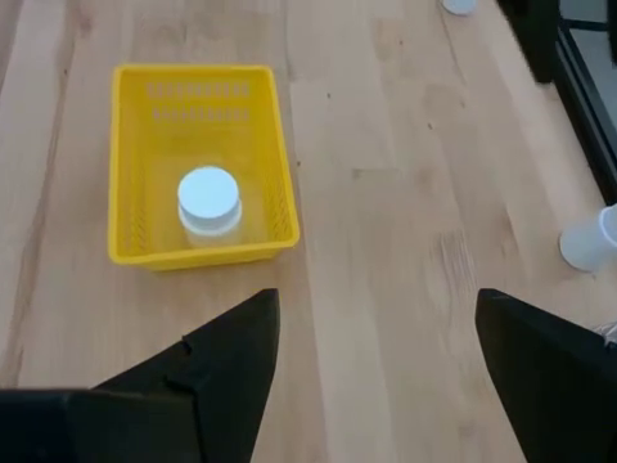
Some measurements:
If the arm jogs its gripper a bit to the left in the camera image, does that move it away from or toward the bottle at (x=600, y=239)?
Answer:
Away from
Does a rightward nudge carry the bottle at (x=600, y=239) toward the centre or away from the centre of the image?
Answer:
Away from the centre
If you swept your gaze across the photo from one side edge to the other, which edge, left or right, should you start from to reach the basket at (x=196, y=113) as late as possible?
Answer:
Right
